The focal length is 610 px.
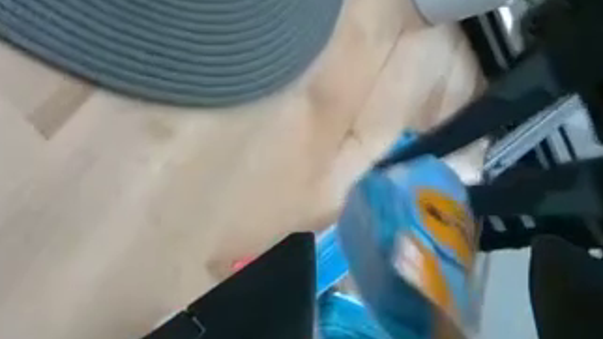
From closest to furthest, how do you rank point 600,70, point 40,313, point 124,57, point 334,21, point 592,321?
point 592,321 < point 600,70 < point 40,313 < point 124,57 < point 334,21

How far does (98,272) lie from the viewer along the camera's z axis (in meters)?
0.241

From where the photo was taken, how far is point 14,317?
213 millimetres

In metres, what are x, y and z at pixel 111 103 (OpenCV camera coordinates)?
(-0.077, -0.027, 0.258)

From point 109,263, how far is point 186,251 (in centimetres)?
4.0

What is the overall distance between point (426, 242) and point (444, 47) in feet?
1.546

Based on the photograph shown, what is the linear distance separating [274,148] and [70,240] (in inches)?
5.16

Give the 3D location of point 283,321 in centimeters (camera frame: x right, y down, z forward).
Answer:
(-0.2, 2.0, 8.2)

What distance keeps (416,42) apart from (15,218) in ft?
1.257

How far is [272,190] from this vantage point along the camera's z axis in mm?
331

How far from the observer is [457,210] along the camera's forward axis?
152 millimetres

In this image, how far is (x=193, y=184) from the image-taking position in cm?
28.7

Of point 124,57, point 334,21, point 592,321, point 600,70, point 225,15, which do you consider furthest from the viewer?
point 334,21

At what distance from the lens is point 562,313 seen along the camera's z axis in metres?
0.087

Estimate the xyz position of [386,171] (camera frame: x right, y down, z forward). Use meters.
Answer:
(0.023, 0.000, 0.159)

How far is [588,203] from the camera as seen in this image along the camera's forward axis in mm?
162

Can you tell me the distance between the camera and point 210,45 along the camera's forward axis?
0.309m

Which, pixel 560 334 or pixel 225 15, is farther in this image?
pixel 225 15

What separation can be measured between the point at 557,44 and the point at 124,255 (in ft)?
0.593

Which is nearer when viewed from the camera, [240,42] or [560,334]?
[560,334]

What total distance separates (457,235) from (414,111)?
363 millimetres

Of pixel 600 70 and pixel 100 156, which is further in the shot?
pixel 100 156

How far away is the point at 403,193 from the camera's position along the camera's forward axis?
0.486 feet
